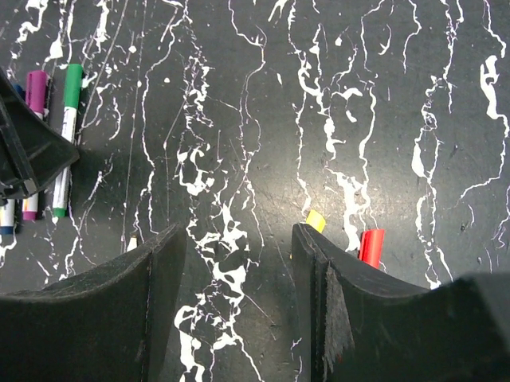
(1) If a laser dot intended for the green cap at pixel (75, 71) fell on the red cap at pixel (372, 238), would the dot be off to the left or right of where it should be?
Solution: Right
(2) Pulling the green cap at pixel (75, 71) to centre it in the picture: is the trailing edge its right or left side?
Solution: Left
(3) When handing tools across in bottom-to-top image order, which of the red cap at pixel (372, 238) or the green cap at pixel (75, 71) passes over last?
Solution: The green cap
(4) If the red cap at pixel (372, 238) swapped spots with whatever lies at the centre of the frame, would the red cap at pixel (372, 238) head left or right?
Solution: Left
